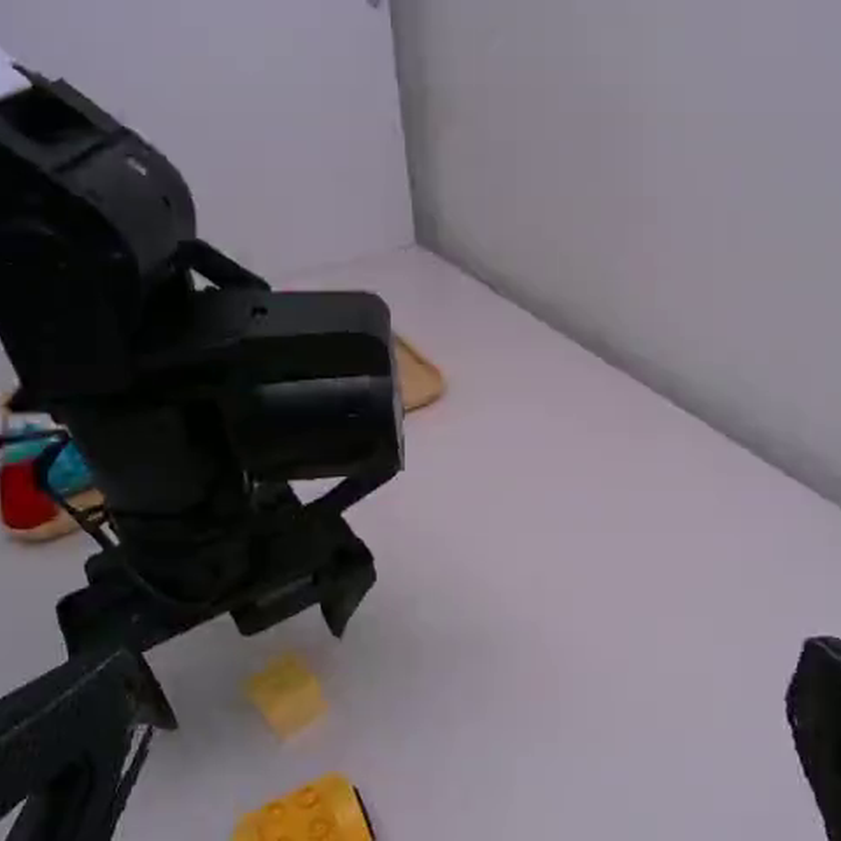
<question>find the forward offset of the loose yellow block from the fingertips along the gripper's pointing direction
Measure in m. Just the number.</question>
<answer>0.20</answer>
